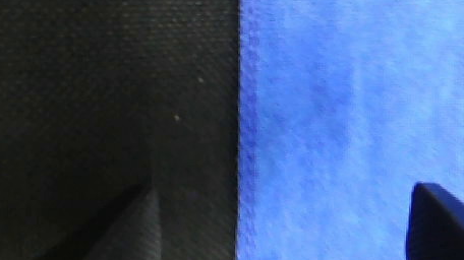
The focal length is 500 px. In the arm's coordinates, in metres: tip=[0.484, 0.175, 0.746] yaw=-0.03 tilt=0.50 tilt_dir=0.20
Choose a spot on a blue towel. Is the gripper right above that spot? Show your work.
Blue towel: pixel (425, 6)
Going straight down, the gripper lands at: (245, 185)
Offset right in the image ≈ 0.065 m
Offset up in the image ≈ 0.047 m
Image right, in the arm's axes = (cos(yaw), sin(yaw)) = (cos(-0.03), sin(-0.03)) = (1.000, -0.030)
Image up, in the arm's axes = (-sin(yaw), cos(yaw)) = (0.030, 1.000)
Move = offset right × image right + offset up × image up = 0.065 × (1.000, -0.030) + 0.047 × (0.030, 1.000) = (0.066, 0.045) m
Goal = tip + move = (0.484, 0.175) + (0.066, 0.045) = (0.550, 0.220) m
Length of the move = √(0.066² + 0.045²) = 0.080 m
Lined up (within 0.02 m)? 0.080 ≥ 0.02, so no
